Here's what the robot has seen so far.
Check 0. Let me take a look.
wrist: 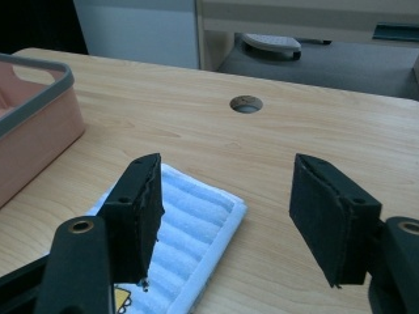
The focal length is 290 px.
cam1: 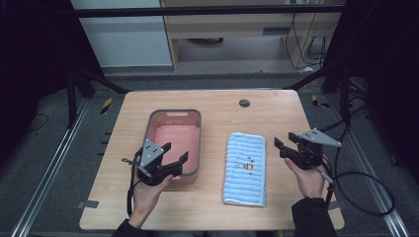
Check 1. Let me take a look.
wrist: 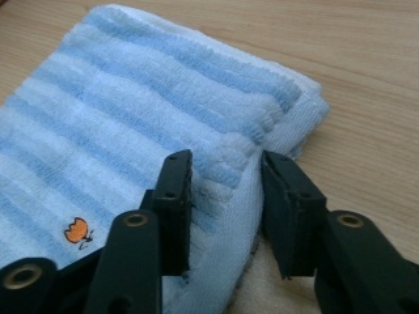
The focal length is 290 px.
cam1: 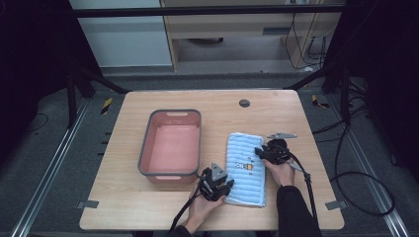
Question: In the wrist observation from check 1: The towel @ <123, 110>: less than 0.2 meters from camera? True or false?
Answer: True.

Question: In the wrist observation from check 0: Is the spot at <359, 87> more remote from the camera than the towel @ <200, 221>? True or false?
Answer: True.

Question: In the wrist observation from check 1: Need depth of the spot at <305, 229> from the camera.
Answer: 0.068 meters.

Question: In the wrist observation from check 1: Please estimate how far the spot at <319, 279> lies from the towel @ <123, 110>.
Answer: 0.095 meters.

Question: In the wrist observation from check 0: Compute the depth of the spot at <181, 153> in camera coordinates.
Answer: 0.353 meters.

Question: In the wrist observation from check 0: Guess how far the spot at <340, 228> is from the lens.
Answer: 0.071 meters.

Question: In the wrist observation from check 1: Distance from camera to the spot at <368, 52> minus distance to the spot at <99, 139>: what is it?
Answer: 0.025 meters.

